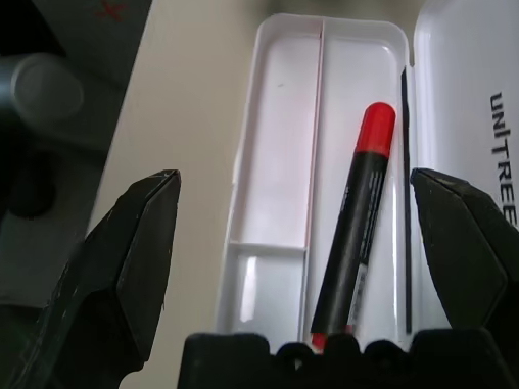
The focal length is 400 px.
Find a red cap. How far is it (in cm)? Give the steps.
Position in the image: (376, 133)
Opposite edges: (361, 126), (392, 131)
Size in pixels = sqrt((392 - 361)^2 + (131 - 126)^2) = 31 px
Actual size ≈ 1.6 cm
Depth = focal length * actual size / size in pixels = 400 * 1.6 / 31 = 20.6 cm
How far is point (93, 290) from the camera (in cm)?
7.5
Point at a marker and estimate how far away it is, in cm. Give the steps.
Position in the image: (339, 298)
Opposite edges: (337, 223), (373, 231)
Size in pixels = sqrt((373 - 337)^2 + (231 - 223)^2) = 37 px
Actual size ≈ 1.7 cm
Depth = focal length * actual size / size in pixels = 400 * 1.7 / 37 = 18.4 cm
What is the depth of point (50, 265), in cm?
89.8
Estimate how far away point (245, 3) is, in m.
0.253
